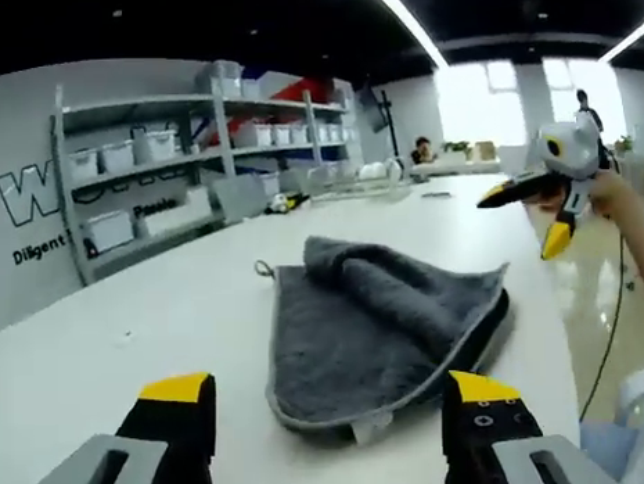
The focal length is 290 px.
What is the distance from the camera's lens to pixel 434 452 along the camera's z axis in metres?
0.155

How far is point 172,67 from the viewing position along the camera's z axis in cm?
256.9

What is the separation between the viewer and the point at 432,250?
0.552m

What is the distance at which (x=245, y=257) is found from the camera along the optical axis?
75.5 cm

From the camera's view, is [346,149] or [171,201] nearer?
[171,201]

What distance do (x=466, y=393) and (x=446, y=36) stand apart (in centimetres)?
573.9

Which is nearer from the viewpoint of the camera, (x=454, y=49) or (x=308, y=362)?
(x=308, y=362)

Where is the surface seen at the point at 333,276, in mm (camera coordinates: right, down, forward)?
(16, 49, 414)

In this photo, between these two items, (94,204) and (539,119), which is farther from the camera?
(539,119)

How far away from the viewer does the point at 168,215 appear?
227.8 cm

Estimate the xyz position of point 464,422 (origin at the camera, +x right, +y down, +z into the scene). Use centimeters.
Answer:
(4.2, 5.3, 6.8)

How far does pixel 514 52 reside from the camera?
13.100ft

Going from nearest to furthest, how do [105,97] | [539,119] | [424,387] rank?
1. [424,387]
2. [105,97]
3. [539,119]

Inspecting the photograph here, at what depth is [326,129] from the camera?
4.126 m

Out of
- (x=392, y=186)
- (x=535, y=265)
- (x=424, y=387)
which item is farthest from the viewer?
(x=392, y=186)

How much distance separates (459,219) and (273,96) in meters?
4.089

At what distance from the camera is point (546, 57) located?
369.8 centimetres

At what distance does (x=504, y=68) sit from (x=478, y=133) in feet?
5.217

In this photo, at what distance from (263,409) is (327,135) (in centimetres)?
429.7

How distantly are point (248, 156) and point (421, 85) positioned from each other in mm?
4138

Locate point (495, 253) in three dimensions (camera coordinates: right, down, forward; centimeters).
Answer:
(31.5, 1.9, 47.0)

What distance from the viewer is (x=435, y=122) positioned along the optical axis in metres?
5.408

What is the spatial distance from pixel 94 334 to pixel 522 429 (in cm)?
62.2
